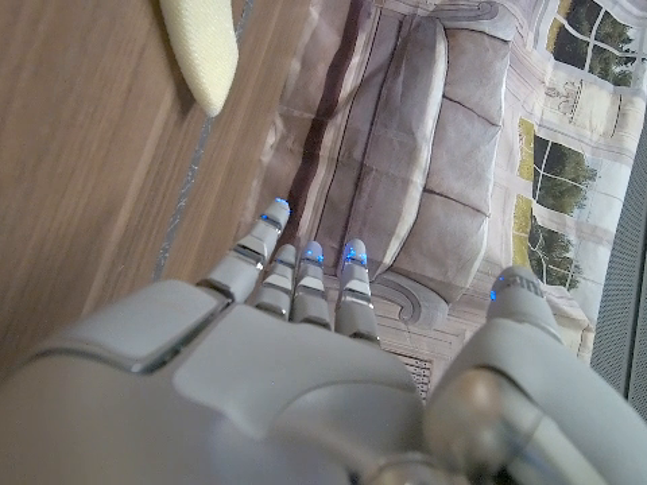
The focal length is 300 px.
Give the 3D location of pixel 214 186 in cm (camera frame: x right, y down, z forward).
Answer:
(-13.2, -6.3, 38.4)

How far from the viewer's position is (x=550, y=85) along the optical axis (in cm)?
70.1

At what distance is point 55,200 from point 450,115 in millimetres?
610

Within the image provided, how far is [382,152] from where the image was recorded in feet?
1.828

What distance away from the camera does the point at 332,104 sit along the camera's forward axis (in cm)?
59.5

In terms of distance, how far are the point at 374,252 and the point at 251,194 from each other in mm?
251

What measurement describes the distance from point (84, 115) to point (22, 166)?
0.039 meters

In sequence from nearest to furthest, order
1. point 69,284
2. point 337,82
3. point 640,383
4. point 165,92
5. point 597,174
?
point 69,284 < point 165,92 < point 337,82 < point 597,174 < point 640,383

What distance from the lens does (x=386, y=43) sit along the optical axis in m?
0.638

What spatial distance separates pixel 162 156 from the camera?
0.248m

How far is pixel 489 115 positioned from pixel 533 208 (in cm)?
23.1

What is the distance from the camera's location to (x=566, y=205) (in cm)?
66.9

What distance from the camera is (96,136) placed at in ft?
0.579

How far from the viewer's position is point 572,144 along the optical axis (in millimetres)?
683

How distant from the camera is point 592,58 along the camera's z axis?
2.332 ft

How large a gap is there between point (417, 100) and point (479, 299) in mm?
385

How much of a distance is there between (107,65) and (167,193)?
0.115m

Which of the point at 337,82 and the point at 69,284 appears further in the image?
the point at 337,82

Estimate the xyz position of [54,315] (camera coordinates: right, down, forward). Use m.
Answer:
(-0.154, 0.040, 0.184)

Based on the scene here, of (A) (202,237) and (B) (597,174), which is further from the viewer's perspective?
(B) (597,174)

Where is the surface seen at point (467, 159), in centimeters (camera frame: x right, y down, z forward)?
(28.8, -15.2, 58.2)

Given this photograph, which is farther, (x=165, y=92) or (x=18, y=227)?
(x=165, y=92)

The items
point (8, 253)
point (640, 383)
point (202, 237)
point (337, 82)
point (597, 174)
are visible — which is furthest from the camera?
point (640, 383)
